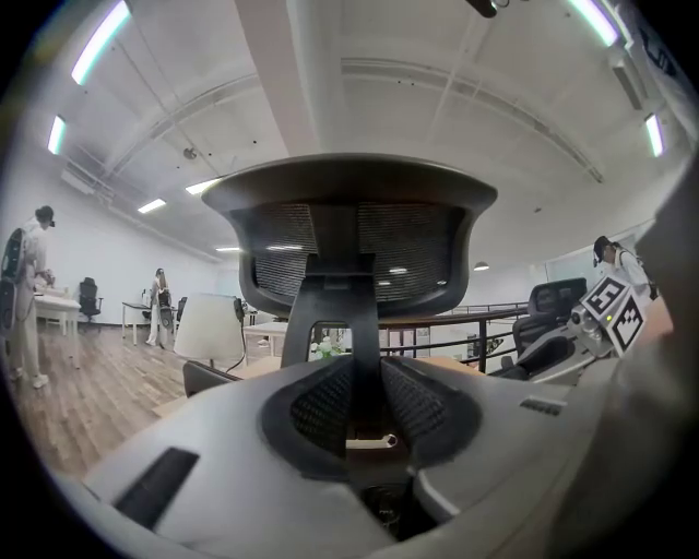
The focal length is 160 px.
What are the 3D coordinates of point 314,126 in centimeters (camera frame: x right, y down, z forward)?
(-28.0, -93.2, 78.8)

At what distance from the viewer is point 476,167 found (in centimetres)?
221.2

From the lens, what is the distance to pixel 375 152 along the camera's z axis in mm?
2172

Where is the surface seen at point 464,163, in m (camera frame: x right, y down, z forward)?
(1.793, -1.923, 2.179)

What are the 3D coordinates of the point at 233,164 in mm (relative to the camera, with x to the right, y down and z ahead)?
(-2230, -1984, 2146)

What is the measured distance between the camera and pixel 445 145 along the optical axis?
1940 millimetres

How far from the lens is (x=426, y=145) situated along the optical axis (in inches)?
78.41

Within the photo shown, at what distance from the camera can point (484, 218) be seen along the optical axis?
3.374m

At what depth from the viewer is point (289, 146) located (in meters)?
0.903

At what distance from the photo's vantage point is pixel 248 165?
7.411 ft

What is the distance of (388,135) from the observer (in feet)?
6.191

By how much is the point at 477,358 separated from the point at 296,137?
7.054 ft

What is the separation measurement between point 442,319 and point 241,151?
3603mm

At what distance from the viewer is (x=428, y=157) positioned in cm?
219.1
